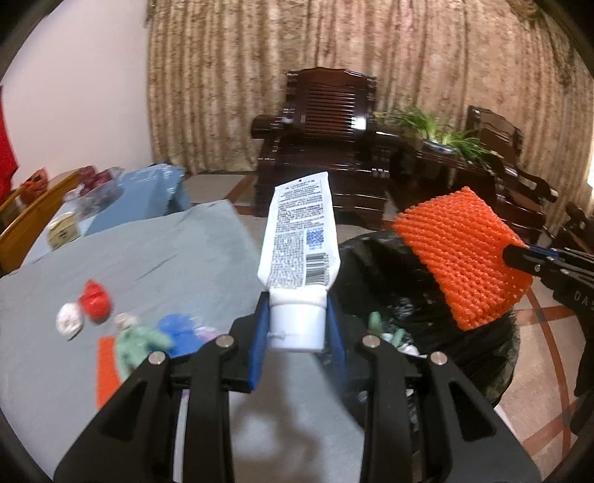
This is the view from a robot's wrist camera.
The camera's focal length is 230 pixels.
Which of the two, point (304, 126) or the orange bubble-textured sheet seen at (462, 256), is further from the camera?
point (304, 126)
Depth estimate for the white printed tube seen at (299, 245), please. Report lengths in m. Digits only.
0.135
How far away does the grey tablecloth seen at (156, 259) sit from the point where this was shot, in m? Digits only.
0.367
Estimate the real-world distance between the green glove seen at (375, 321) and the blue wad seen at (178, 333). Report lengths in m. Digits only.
0.313
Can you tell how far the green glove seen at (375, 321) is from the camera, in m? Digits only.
0.371
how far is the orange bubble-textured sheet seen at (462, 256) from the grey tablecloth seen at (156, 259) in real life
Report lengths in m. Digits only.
0.455
